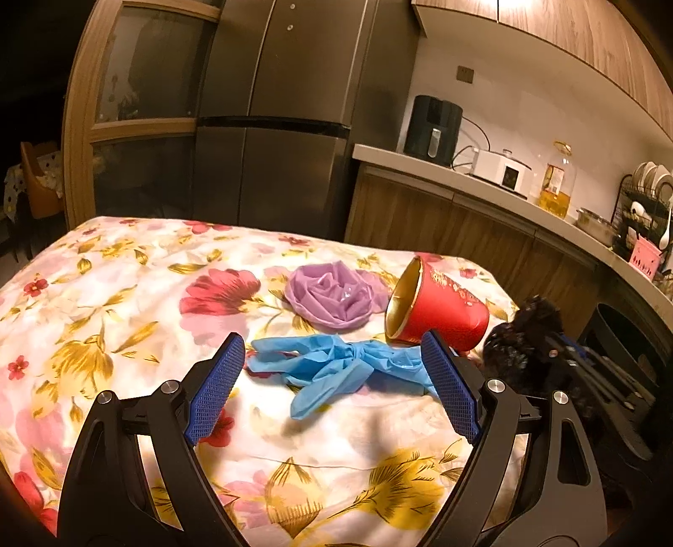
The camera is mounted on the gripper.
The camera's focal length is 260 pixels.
| depth to the knotted blue glove at (336, 370) | 5.5 inches. |
| closest to lens, the steel fridge at (286, 110) or the purple wad at (332, 294) | The purple wad. |
| the floral cloth at (125, 319) range from camera | 6.1 inches. |
| greater camera distance (the spot at (375, 225), the spot at (270, 299)) | The spot at (375, 225). |
| camera distance the spot at (195, 265) minus the spot at (238, 476) | 6.2 inches. |
| deeper object, the spot at (534, 301) vs the spot at (179, 427) | The spot at (534, 301). |
| point-to-point distance the purple wad at (332, 294)–the floral cloth at (125, 319) | 7.1 inches. |
| the spot at (133, 378) depth | 4.6 inches. |
